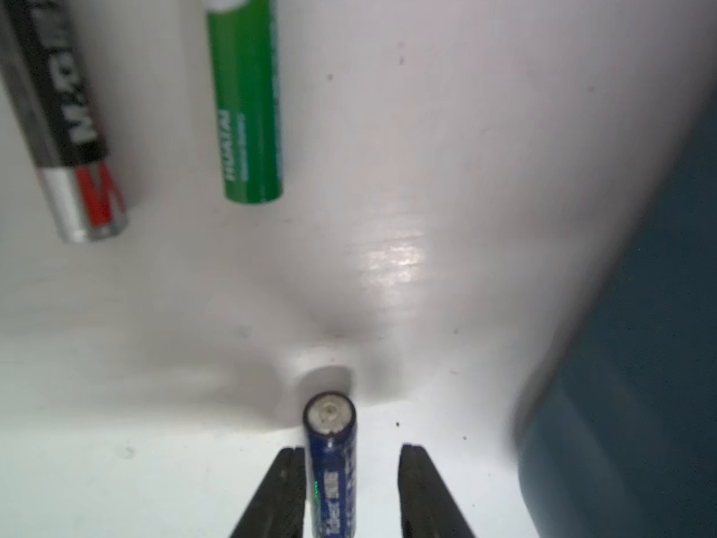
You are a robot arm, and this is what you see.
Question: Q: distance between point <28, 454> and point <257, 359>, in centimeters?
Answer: Approx. 5.9 cm.

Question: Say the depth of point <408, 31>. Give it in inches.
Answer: Approx. 2.4 in.

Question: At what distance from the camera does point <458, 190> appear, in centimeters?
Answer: Approx. 7.9 cm.

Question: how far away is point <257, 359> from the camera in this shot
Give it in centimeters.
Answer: Approx. 9.3 cm.

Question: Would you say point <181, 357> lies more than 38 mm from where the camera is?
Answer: Yes.

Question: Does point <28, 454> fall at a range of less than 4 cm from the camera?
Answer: No.

